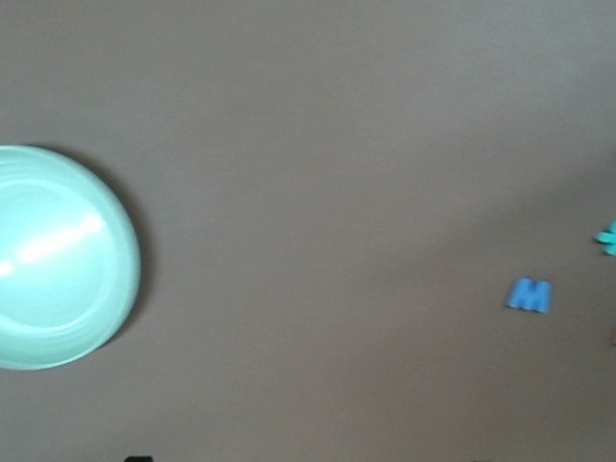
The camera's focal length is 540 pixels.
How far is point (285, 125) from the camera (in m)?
0.49
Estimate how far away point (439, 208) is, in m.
0.52
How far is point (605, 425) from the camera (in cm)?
58.0
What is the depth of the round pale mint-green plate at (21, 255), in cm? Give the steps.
Actual size ~ 20.0 cm
Edges: (20, 147), (20, 368)
Apparent size = 368 - 147 = 221 px
Depth = focal length * actual size / apparent size = 540 * 20.0 / 221 = 48.9 cm
